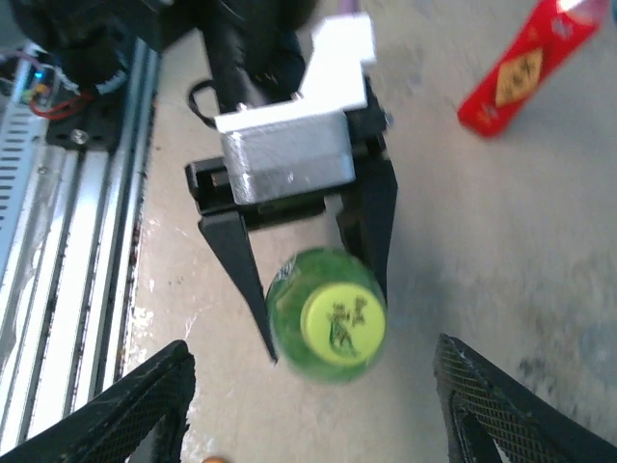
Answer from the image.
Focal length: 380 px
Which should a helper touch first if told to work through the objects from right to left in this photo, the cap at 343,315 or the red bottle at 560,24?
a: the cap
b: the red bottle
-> b
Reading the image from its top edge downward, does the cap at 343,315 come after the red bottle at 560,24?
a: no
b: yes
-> b
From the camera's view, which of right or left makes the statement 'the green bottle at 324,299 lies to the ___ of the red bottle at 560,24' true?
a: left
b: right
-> a
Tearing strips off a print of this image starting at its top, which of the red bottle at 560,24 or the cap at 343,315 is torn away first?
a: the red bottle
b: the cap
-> a
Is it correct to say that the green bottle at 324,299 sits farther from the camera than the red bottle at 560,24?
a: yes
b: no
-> b
